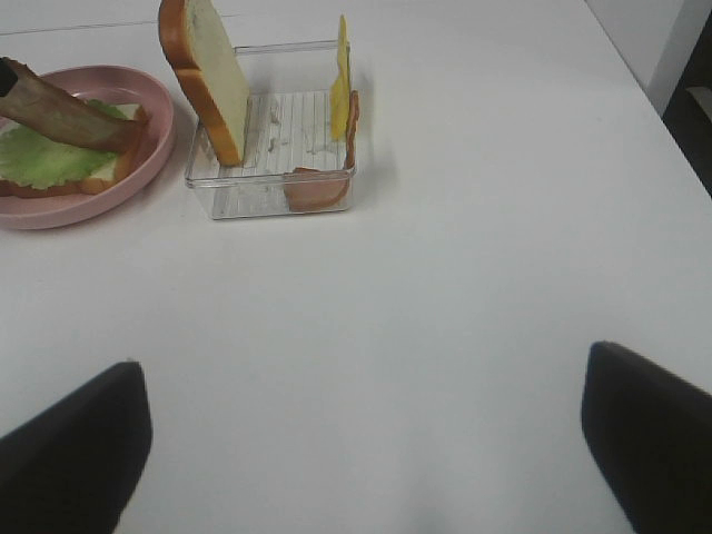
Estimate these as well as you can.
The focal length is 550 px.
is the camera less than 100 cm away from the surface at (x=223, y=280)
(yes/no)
Yes
